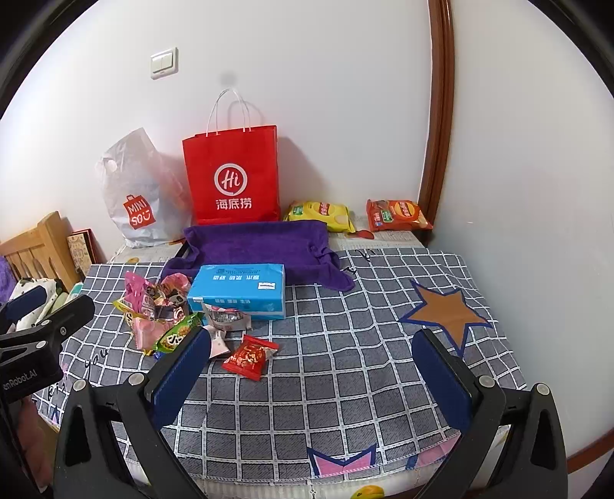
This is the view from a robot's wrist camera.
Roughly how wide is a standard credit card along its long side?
A standard credit card is about 8.6 centimetres along its long side.
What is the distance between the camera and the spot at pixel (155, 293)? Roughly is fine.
36 cm.
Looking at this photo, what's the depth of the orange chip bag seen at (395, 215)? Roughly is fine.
65 cm.
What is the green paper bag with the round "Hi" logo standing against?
The bag is red; it's against the wall.
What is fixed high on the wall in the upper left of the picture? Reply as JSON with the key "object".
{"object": "light switch"}
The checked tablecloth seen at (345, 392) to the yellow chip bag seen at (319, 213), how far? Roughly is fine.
47 cm.
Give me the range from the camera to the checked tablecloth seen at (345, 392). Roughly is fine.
27 cm.
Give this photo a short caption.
Snacks and shopping bags on a table
